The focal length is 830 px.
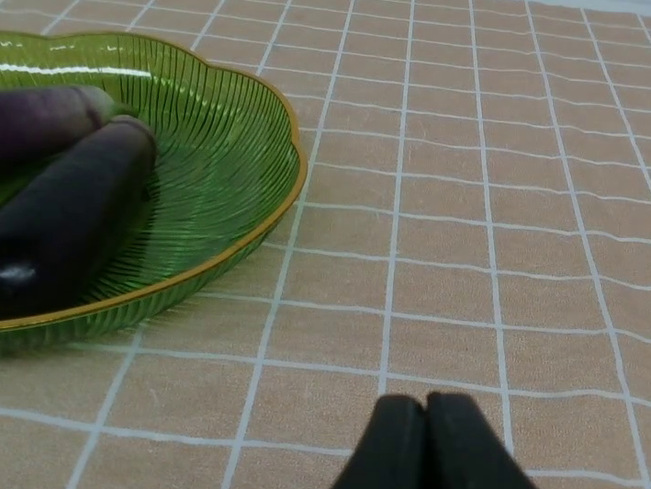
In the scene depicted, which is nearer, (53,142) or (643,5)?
(53,142)

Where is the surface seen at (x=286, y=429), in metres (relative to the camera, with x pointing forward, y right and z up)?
(0.272, -0.013, -0.060)

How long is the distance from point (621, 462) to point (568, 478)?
20 mm

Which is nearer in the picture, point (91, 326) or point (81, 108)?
point (91, 326)

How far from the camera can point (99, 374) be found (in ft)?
0.945

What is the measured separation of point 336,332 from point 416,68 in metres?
0.245

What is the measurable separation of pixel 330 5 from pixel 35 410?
39.5 cm

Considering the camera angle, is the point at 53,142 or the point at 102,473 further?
the point at 53,142

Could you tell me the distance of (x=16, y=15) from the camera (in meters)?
0.541

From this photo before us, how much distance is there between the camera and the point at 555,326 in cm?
31.9

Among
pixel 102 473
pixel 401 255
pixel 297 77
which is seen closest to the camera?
pixel 102 473

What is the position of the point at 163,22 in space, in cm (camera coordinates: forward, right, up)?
(54.3, -10.2, 14.2)

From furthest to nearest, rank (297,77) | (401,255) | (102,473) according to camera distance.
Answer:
(297,77)
(401,255)
(102,473)

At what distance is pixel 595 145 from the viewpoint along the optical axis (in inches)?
17.27

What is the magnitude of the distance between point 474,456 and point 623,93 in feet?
1.474

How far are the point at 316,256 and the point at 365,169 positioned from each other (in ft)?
0.248

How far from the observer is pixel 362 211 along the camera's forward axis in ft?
1.239

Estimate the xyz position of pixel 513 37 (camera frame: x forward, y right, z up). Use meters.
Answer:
(0.559, 0.128, 0.141)

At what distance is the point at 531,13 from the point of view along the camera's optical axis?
59.9 centimetres

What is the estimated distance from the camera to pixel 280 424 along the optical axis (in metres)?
0.273

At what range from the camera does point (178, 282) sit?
278 mm

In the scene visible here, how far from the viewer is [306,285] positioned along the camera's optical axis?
33.3 cm

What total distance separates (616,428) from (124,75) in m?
0.278
